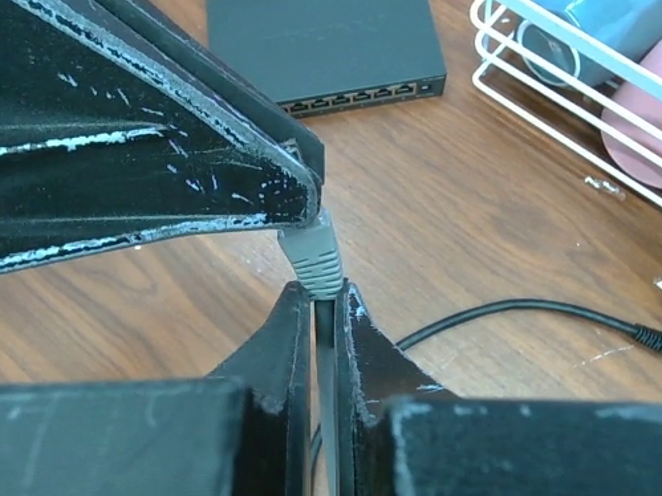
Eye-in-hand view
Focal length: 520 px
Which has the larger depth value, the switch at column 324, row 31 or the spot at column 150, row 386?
the switch at column 324, row 31
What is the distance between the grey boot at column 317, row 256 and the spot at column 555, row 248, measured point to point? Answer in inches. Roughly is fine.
approximately 10 inches
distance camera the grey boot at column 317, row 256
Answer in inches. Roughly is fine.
approximately 5 inches
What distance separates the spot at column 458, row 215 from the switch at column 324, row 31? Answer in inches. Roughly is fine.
approximately 6 inches
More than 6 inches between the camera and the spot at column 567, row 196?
yes
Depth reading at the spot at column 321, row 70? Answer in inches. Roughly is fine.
approximately 14 inches
